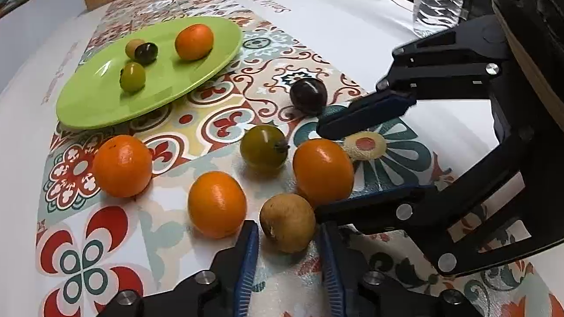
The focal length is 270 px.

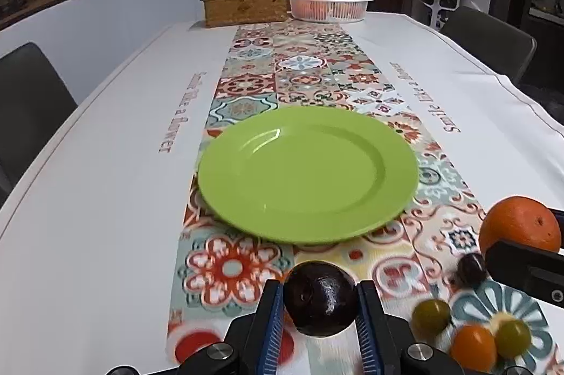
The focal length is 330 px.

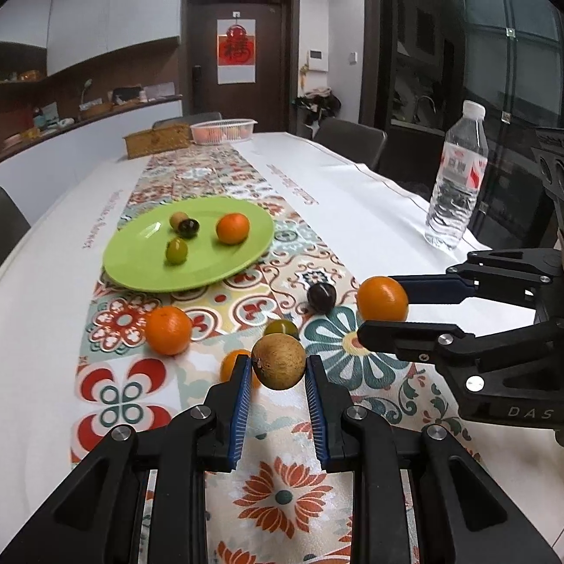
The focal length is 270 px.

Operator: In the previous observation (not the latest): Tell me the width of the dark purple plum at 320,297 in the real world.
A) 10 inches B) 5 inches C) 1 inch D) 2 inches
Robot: C
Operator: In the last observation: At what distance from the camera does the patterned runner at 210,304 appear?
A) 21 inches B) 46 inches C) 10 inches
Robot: C
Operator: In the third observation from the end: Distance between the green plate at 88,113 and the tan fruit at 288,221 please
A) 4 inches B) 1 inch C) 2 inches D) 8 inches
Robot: D
